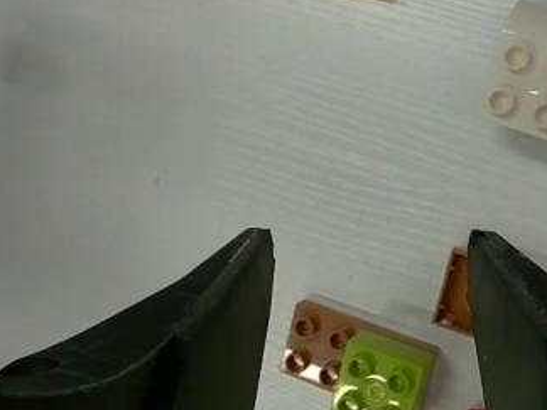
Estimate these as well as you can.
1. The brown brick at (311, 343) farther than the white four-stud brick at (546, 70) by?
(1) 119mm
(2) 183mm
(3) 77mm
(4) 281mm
(3) 77mm
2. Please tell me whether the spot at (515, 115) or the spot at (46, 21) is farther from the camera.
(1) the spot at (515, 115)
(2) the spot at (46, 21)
(2) the spot at (46, 21)
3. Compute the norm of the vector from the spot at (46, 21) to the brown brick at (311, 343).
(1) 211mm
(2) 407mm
(1) 211mm
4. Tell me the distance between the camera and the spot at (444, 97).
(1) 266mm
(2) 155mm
(1) 266mm
